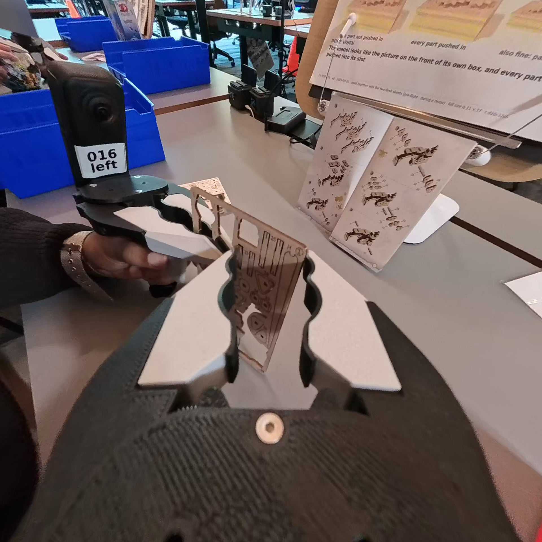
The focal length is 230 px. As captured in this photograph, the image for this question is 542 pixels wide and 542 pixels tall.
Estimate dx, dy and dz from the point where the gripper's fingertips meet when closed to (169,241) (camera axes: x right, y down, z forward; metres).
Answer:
(-0.073, -0.007, 0.010)

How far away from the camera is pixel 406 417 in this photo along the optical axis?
0.182ft

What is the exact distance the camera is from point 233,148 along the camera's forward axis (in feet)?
1.75

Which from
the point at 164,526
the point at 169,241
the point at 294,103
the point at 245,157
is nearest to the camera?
the point at 164,526

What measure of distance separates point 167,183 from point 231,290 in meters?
0.17

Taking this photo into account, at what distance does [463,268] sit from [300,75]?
0.36 meters

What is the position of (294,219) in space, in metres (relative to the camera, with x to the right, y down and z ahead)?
(0.039, -0.087, 0.382)

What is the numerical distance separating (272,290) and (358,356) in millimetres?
89

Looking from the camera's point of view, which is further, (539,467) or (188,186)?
(188,186)

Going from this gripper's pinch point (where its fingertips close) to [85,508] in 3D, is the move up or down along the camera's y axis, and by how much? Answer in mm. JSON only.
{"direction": "down", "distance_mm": 56}

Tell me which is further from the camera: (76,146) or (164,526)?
(76,146)

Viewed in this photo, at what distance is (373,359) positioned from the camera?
0.226ft

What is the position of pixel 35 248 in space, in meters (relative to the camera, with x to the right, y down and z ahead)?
(-0.248, -0.024, 0.239)

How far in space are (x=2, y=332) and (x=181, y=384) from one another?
1406 millimetres

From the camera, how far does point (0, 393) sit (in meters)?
0.27

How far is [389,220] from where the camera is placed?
283mm

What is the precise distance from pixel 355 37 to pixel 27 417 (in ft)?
1.95

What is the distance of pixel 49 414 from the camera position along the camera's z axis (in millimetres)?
210

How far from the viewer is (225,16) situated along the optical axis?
2183mm

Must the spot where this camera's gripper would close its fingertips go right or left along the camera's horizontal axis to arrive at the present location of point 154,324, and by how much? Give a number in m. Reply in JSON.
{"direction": "left", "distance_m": 0.041}

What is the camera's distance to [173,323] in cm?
8.1

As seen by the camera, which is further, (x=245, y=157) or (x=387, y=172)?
(x=245, y=157)

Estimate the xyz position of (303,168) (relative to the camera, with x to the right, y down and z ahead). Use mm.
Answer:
(70, -218, 484)

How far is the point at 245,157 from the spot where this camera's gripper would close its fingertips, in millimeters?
430

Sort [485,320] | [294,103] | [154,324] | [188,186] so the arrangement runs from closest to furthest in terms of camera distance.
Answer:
[154,324] → [485,320] → [188,186] → [294,103]

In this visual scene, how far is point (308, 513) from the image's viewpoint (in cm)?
3.9

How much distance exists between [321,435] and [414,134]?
0.31 meters
